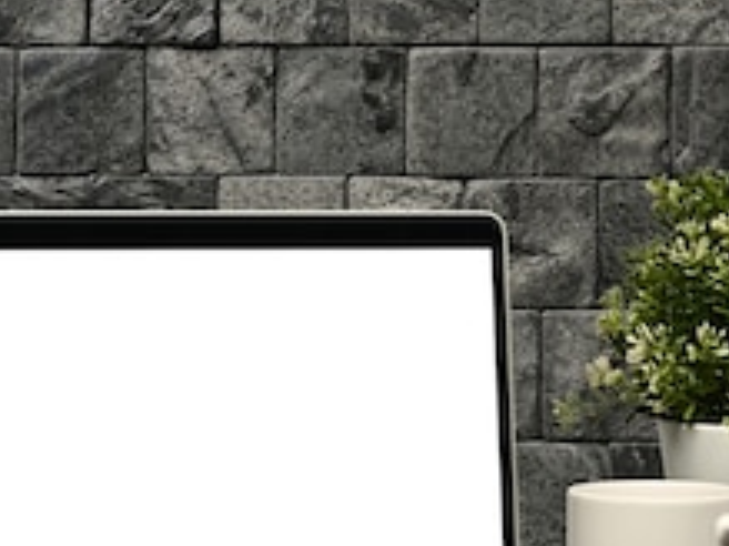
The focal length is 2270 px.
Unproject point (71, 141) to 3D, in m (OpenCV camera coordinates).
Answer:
(-0.35, -0.16, 2.84)

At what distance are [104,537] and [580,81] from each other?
1687mm

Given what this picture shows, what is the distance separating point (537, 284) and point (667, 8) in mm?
370

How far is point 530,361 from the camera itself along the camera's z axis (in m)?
2.73

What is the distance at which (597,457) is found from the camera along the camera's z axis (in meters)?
2.71

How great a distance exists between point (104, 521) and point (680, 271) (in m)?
0.36

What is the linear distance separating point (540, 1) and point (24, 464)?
1.70 meters

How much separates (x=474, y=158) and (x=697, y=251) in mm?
1486

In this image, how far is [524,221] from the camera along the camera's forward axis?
2.76 metres

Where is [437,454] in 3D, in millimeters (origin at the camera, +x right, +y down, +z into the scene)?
(39, 97, 1212)

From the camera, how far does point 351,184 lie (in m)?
2.80

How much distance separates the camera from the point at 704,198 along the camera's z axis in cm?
133

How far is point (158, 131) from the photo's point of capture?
2.83 metres

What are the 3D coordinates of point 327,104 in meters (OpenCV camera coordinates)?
(-0.04, -0.20, 2.80)

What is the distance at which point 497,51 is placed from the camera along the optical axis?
278cm

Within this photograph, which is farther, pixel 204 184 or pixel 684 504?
pixel 204 184

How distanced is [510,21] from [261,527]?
1671 mm

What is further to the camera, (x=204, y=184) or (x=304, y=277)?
(x=204, y=184)

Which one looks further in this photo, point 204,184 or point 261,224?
point 204,184

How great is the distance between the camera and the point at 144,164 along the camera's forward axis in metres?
2.84

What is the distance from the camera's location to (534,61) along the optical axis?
109 inches
